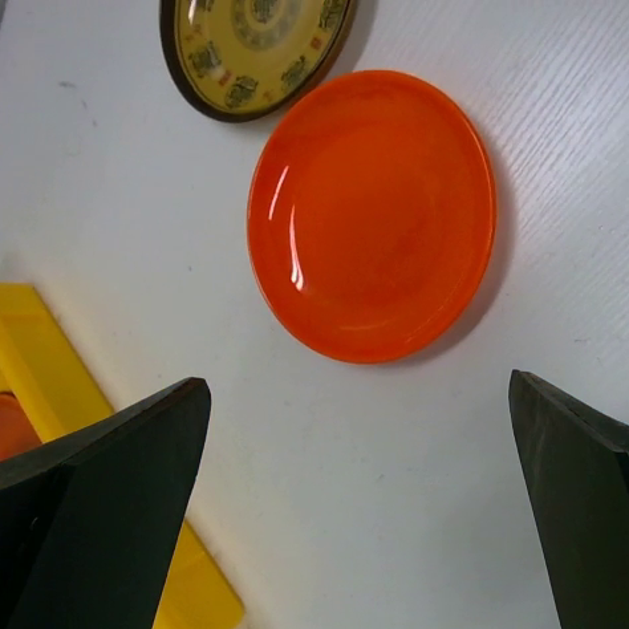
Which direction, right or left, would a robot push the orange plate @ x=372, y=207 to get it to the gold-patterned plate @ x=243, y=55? Left.
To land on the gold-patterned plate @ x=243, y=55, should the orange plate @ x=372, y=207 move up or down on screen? Up.
